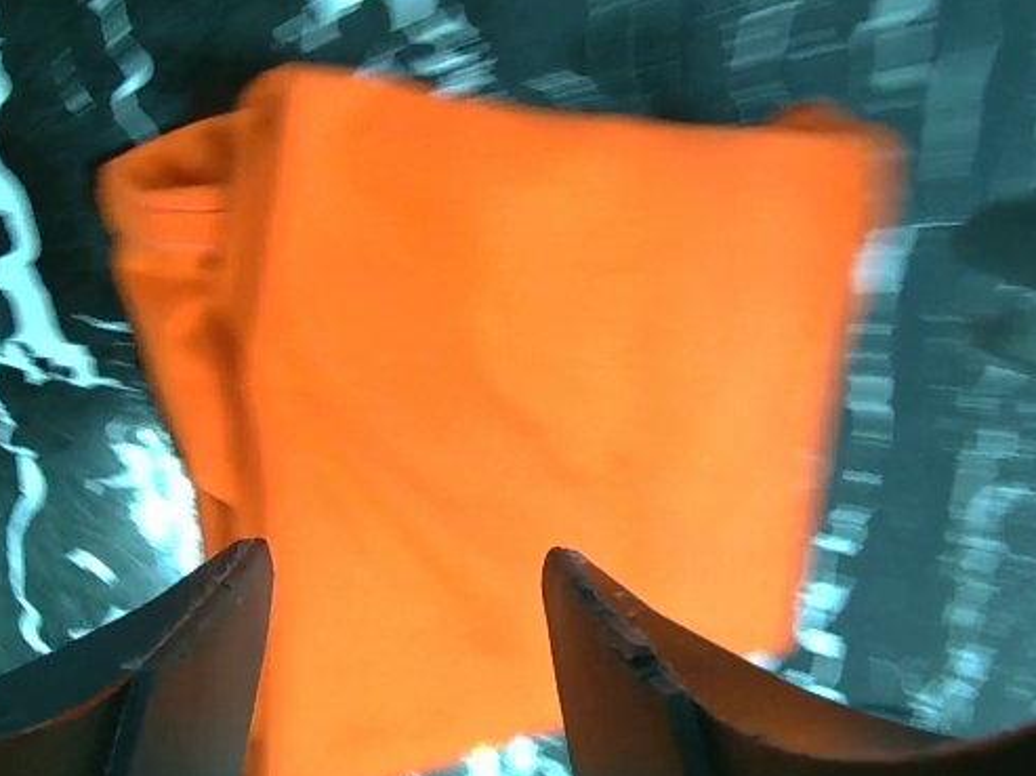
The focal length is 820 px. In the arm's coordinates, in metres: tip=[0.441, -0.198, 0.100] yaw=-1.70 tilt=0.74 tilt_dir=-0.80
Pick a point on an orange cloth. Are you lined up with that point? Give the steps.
Orange cloth: at (459, 339)
Where the gripper would land if lowered straight down: (280, 465)
Gap right in the image ≈ 0.049 m
Gap up in the image ≈ 0.029 m
Image right, in the arm's axes = (cos(yaw), sin(yaw)) = (cos(-1.70), sin(-1.70)) = (-0.129, -0.992)
Image up, in the arm's axes = (-sin(yaw), cos(yaw)) = (0.992, -0.129)
Move = gap right · image right + gap up · image up = 0.049 · (-0.129, -0.992) + 0.029 · (0.992, -0.129) = (0.022, -0.052) m
Target = tip + move = (0.441, -0.198) + (0.022, -0.052) = (0.463, -0.250) m
Length of the move = √(0.022² + (-0.052)²) = 0.056 m
Lined up (within 0.02 m)? 0.056 ≥ 0.02, so no
